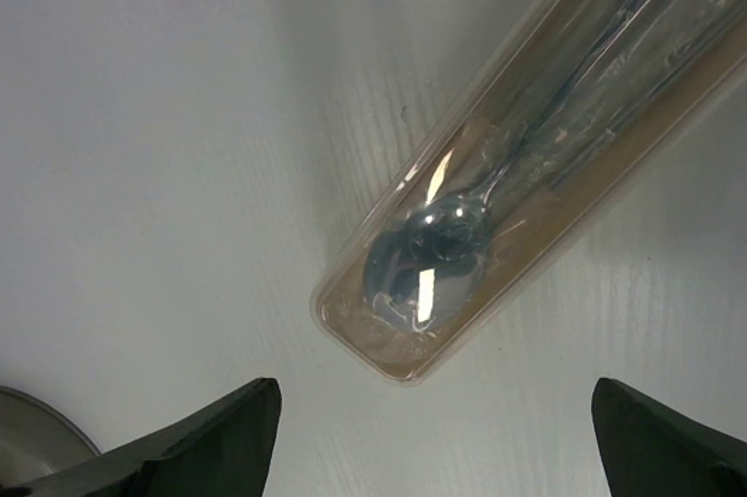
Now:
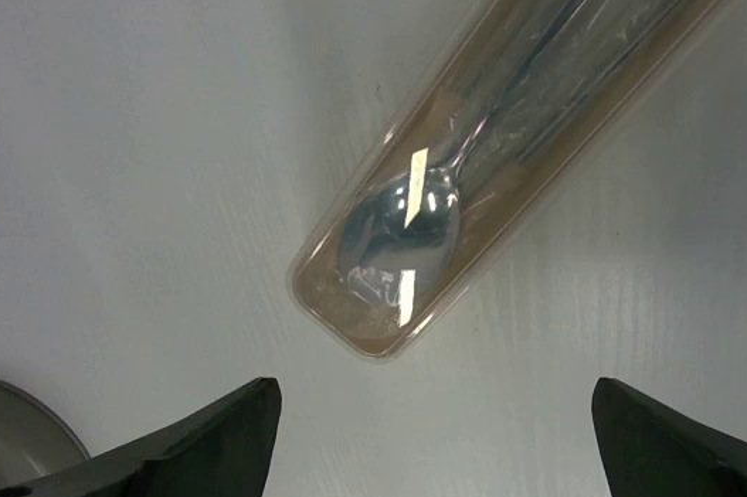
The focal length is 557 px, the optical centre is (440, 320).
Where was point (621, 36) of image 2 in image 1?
[664, 64]
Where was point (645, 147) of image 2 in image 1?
[680, 175]
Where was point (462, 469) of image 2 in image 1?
[482, 482]
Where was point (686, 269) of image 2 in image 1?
[717, 295]
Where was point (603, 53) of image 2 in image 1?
[642, 82]
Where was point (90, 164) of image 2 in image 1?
[103, 180]
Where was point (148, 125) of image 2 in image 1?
[164, 141]
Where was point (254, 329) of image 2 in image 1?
[273, 345]
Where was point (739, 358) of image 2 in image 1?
out of view
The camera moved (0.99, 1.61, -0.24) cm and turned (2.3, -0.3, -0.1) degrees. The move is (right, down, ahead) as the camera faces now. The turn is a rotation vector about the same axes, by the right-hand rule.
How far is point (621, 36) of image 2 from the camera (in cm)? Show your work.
In image 1: (664, 64)
Lens distortion: small
With the camera's turn undone = (664, 64) rotated by (-2.3, 0.3, 0.1) degrees = (664, 90)
Parallax in y = 90 - 36 = 54 px
Pixels from centre = 90 - 320 = -230 px
Depth = (focal length * move down - pixels from centre * move ahead) / parallax = (557 * 1.61 - (-230) * (-0.24)) / 54 = (896.77 - 55.2) / 54 = 841.57 / 54 = 15.6 cm
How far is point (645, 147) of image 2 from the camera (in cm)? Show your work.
In image 1: (680, 175)
Lens distortion: small
With the camera's turn undone = (680, 175) rotated by (-2.3, 0.3, 0.1) degrees = (681, 199)
Parallax in y = 199 - 147 = 52 px
Pixels from centre = 199 - 320 = -121 px
Depth = (focal length * move down - pixels from centre * move ahead) / parallax = (557 * 1.61 - (-121) * (-0.24)) / 52 = (896.77 - 29.04) / 52 = 867.73 / 52 = 16.7 cm
